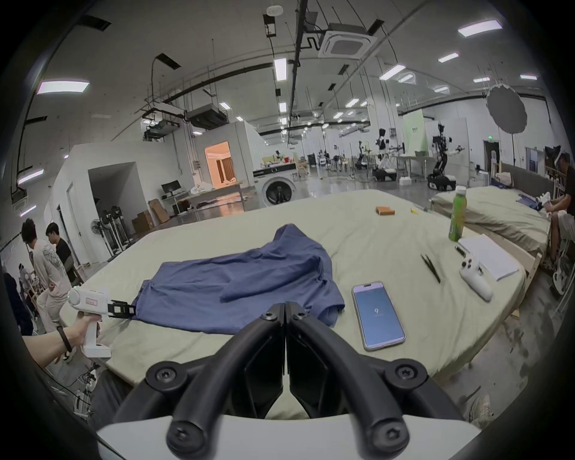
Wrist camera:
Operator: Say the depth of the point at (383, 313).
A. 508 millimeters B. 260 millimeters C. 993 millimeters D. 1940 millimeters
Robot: B
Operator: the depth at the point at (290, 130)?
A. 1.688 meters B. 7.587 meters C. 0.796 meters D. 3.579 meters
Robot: B
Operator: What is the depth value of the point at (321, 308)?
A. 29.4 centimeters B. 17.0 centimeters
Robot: A
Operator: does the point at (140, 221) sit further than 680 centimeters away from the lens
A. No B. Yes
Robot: A
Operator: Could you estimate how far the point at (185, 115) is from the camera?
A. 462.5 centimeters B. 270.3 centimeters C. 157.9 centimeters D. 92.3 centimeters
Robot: A
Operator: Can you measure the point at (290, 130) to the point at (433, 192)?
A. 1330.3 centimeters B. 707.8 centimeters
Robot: B
